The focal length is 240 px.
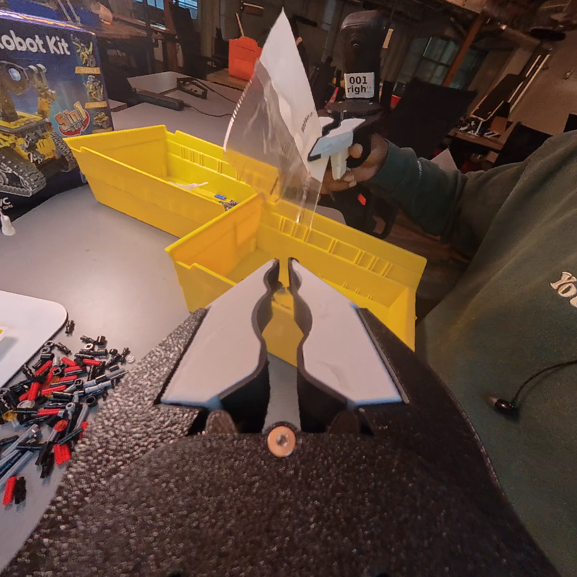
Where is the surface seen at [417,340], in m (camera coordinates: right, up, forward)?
(0.190, -0.076, 0.356)

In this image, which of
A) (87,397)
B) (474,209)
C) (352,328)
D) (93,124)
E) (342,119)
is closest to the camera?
(352,328)

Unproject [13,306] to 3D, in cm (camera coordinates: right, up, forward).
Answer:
(-30.6, -2.0, 27.0)

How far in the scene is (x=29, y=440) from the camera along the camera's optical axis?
0.640 ft

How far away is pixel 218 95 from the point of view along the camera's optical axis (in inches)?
44.87

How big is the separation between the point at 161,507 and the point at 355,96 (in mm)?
439

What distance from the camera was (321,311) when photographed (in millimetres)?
96

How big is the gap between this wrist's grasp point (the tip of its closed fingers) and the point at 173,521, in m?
0.125

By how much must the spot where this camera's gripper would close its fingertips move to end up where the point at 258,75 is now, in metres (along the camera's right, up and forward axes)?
(-0.022, 0.141, 0.023)

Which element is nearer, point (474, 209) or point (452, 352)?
point (452, 352)

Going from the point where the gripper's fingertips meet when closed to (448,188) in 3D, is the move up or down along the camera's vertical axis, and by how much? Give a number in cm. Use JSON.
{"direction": "up", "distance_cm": 15.0}

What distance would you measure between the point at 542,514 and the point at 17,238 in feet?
2.108

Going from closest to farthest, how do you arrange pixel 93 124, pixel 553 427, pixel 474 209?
pixel 553 427 < pixel 474 209 < pixel 93 124

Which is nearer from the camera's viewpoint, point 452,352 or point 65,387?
point 65,387

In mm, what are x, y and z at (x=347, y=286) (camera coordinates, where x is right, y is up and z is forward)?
(104, 3, 424)

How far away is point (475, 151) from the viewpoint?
10.106 ft

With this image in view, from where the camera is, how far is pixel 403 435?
0.187ft

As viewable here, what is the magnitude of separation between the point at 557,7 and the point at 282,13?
24.902 ft

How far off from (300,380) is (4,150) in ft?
1.749

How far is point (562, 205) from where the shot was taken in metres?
0.255

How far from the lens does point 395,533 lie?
40mm

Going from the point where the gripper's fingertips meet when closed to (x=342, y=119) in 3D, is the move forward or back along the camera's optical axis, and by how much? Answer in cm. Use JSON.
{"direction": "forward", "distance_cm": 16.4}

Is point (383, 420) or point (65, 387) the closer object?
point (383, 420)

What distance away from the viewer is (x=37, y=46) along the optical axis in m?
0.334

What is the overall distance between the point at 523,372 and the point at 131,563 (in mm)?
305

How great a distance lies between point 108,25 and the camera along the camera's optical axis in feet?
9.146

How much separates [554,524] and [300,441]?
263mm
